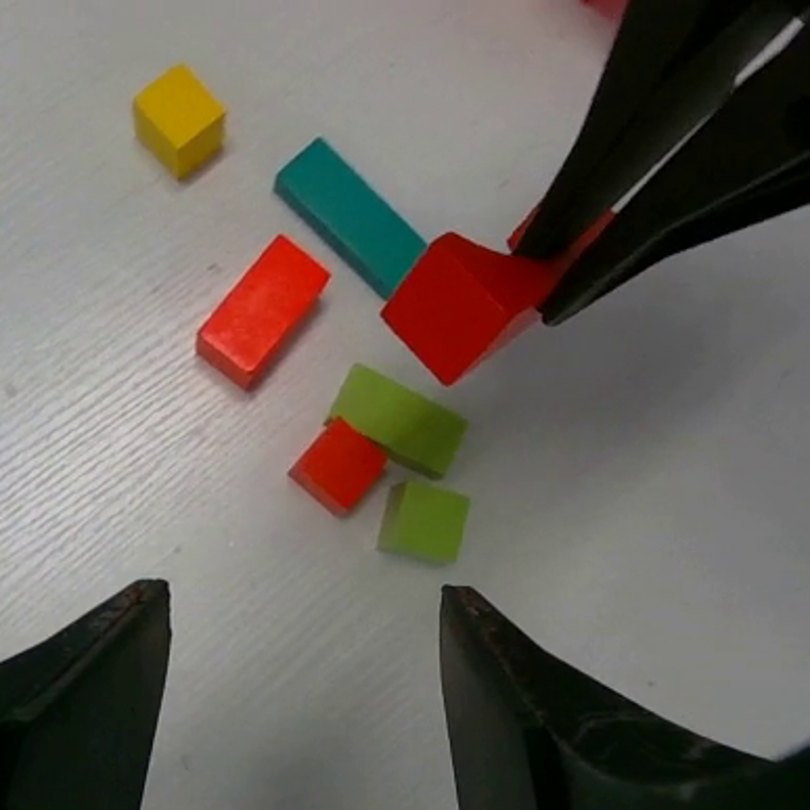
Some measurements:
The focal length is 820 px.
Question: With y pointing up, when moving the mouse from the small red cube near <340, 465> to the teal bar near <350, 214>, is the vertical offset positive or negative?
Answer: Positive.

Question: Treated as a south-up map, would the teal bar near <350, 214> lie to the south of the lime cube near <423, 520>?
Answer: Yes.

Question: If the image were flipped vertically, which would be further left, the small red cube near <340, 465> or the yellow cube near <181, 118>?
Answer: The yellow cube.

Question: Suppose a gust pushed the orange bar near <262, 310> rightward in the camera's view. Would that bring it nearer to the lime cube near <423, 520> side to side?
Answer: Yes.

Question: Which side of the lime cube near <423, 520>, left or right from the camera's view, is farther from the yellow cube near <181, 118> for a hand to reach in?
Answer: Right.

